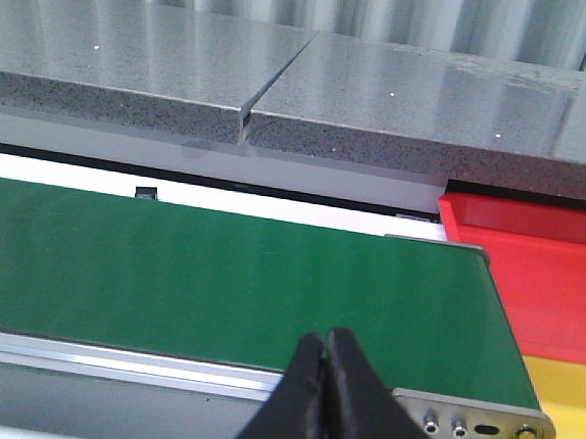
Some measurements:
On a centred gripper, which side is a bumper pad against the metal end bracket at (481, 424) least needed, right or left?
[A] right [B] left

B

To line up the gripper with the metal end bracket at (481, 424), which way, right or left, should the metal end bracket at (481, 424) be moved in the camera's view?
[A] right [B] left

B

